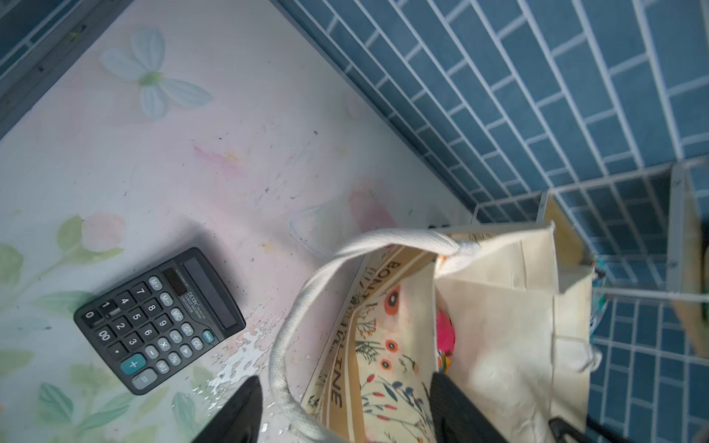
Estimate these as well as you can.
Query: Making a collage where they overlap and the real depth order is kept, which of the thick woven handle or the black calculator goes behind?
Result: the black calculator
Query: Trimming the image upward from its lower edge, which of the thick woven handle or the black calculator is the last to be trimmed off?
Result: the thick woven handle
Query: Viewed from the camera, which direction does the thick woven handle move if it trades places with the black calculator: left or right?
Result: left
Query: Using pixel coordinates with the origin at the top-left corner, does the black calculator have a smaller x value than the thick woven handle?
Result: yes
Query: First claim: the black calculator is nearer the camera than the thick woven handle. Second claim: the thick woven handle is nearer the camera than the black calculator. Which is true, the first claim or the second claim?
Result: the second claim
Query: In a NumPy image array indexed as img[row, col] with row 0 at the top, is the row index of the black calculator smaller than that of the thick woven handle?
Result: no
